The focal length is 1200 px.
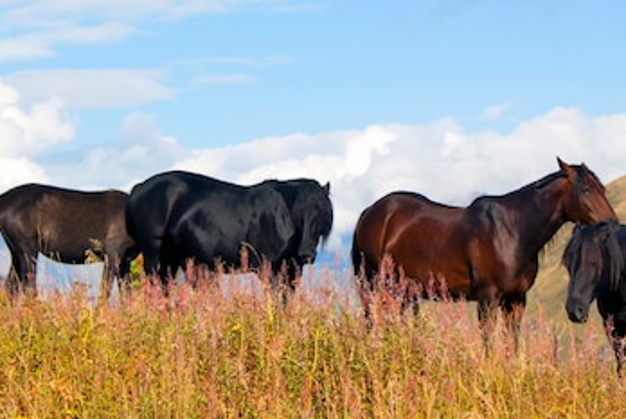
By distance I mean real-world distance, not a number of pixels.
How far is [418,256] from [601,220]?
2761 millimetres

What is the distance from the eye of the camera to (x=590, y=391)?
9960 millimetres

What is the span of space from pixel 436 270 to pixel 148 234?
4.33 metres

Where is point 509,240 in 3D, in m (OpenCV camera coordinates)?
(2.44, 0.38, 14.84)

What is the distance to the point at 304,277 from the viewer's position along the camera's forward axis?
11640mm

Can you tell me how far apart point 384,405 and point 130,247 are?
12.5 metres

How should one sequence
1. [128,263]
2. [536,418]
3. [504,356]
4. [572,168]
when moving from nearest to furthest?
1. [536,418]
2. [504,356]
3. [572,168]
4. [128,263]

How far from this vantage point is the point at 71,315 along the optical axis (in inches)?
429

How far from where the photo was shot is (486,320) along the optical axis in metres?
13.7

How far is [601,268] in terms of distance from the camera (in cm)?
1416

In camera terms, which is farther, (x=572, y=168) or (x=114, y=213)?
(x=114, y=213)

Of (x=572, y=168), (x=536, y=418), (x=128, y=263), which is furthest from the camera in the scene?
(x=128, y=263)

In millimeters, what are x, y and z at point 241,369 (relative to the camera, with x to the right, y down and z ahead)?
(-531, 1202, 9152)

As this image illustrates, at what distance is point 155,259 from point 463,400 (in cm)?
875

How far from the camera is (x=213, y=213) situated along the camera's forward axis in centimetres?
1698

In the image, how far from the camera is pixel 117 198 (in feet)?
71.4

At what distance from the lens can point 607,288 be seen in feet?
47.6

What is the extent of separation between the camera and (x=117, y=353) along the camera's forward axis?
995 cm

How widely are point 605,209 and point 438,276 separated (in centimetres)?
236

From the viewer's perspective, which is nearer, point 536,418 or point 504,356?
point 536,418

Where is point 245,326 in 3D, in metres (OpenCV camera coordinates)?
(-0.57, 1.00, 10.36)

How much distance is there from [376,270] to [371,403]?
7.28 metres

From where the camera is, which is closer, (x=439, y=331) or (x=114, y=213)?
(x=439, y=331)
